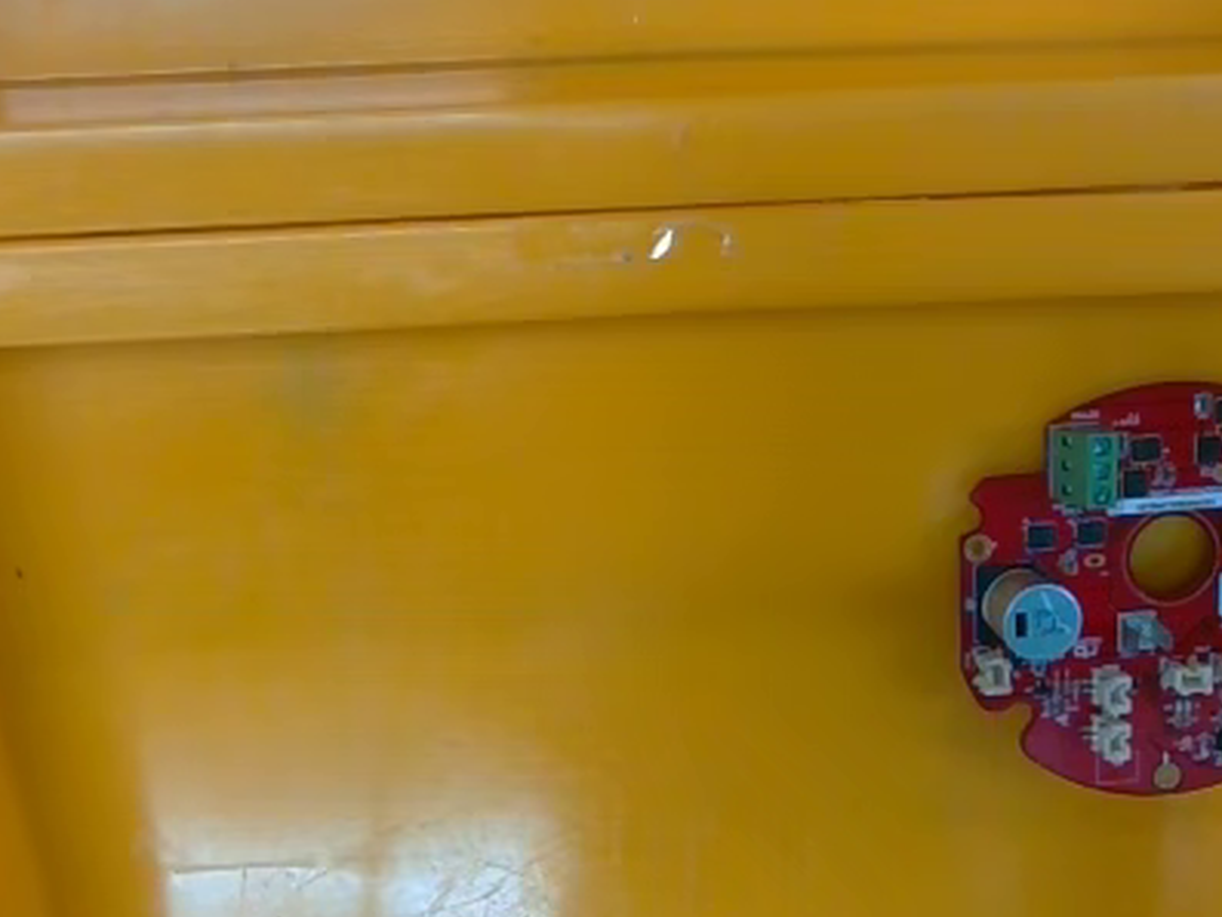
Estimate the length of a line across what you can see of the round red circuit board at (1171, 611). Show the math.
Real size: about 9.0 cm
Edges: (1171, 383), (1171, 792)
Size in pixels = 792 - 383 = 409 px
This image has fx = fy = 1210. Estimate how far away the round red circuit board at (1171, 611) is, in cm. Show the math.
Distance from the camera = focal length * real size / size in pixels = 1210 * 9.0 / 409 = 26.6 cm
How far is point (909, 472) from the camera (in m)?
0.255
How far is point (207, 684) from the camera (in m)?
0.263
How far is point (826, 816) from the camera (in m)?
0.284
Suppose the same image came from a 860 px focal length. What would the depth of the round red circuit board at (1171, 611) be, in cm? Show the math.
Distance from the camera = focal length * real size / size in pixels = 860 * 9.0 / 409 = 18.9 cm
